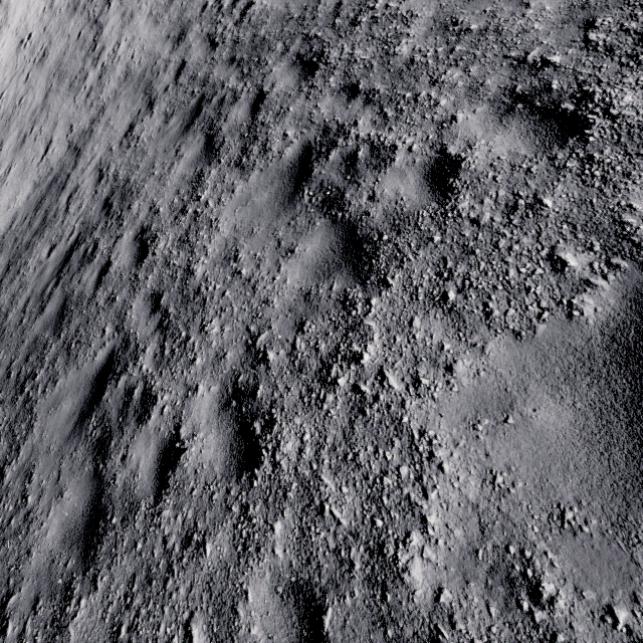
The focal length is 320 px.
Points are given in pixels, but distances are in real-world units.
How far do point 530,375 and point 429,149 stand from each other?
2582mm

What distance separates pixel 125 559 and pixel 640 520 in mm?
4110

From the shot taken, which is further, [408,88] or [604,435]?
[408,88]

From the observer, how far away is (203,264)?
4531 mm

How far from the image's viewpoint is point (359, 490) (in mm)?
2434

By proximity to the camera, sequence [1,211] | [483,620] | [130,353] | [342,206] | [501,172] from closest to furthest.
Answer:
[483,620] < [501,172] < [342,206] < [130,353] < [1,211]

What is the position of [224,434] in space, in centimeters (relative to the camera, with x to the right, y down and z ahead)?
(-97, 113, 321)

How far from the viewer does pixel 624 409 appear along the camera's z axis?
6.39ft

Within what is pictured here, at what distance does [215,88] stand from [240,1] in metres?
3.10

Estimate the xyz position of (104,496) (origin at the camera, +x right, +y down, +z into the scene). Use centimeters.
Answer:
(-244, 197, 362)

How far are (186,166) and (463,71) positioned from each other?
474 centimetres

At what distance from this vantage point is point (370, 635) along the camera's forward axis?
2.06 meters

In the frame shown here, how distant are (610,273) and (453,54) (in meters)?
3.37

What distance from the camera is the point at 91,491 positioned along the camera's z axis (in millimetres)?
3752

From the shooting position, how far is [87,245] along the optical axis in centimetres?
665

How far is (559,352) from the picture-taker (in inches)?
87.2

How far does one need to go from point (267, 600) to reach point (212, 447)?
1341 millimetres

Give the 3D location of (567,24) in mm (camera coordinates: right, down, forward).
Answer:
(2526, -3053, 3307)

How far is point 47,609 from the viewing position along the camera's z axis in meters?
3.35

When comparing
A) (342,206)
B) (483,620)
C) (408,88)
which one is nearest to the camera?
(483,620)

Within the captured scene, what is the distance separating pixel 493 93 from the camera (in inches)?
133

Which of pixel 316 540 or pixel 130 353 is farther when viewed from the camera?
pixel 130 353

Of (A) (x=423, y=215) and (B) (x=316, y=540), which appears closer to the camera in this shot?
(B) (x=316, y=540)
